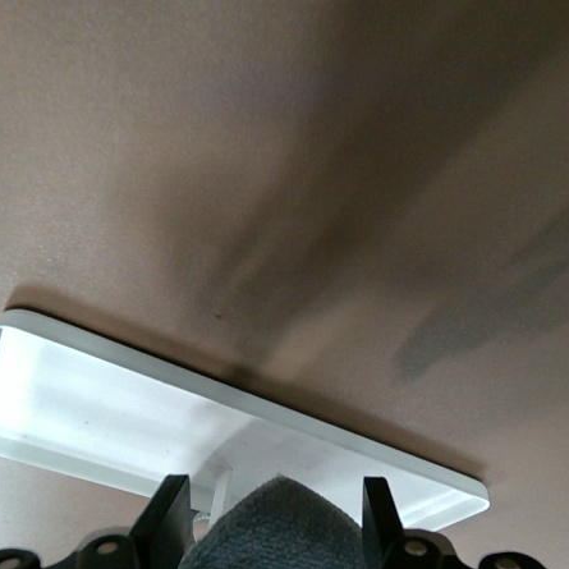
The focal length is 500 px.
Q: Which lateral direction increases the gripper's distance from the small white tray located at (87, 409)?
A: right
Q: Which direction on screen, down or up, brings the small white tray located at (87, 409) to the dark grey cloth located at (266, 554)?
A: down
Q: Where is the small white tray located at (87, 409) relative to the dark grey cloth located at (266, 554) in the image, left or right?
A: left
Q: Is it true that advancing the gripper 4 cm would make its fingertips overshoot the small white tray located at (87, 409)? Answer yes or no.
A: no
